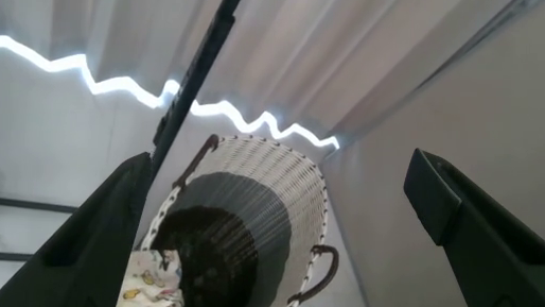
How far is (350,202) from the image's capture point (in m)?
1.436

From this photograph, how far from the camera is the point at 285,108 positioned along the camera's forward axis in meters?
1.560

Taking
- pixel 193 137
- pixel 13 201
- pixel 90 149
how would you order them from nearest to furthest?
pixel 13 201 < pixel 90 149 < pixel 193 137

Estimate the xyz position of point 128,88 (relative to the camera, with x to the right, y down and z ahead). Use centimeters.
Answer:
(-54.2, -24.4, 126.9)

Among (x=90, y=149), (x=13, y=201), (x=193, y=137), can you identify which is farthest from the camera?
(x=193, y=137)

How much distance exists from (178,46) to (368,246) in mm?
1024

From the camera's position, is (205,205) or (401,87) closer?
(205,205)

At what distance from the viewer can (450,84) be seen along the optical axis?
1225mm

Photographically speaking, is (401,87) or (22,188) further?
(401,87)

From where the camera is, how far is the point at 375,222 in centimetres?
131.5

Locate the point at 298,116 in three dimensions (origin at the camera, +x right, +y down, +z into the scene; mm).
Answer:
(118, -170, 1600)

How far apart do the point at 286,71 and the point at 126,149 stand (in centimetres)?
68.3

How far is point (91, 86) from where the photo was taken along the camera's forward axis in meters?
1.186

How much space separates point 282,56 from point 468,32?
0.671 m

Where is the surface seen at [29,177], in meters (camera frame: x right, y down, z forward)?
(-0.660, 0.065, 0.881)

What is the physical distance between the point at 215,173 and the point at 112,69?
704 millimetres

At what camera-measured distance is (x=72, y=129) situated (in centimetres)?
104.4

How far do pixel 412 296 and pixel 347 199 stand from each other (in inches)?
17.91

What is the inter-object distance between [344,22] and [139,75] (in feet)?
2.526

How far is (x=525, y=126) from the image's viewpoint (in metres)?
1.012

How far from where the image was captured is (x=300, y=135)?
168.8 cm

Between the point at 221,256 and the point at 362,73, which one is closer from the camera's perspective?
the point at 221,256

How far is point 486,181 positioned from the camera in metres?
1.059
